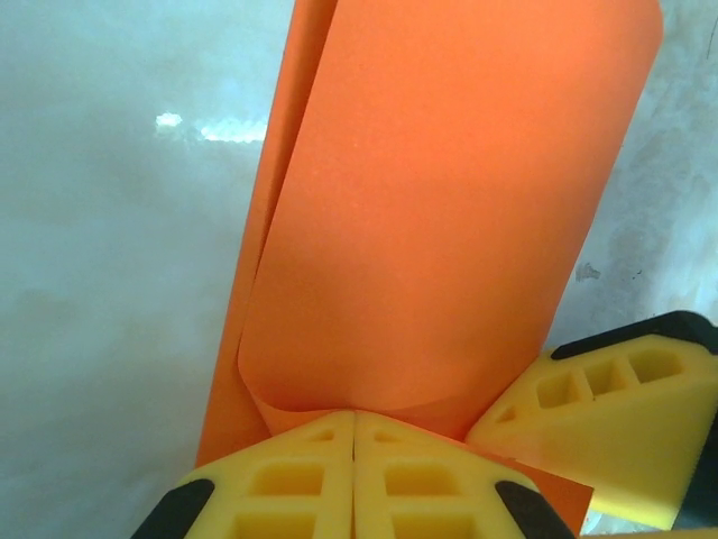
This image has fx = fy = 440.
In terms of distance to the camera, between the spot at pixel (85, 398) and the spot at pixel (540, 382) the larger belongs to the spot at pixel (540, 382).
From the camera's viewpoint, the closer of the spot at pixel (313, 91) and the sheet at (449, 225) is the spot at pixel (313, 91).
As far as I can tell, the spot at pixel (429, 399) is 11 centimetres from the camera.
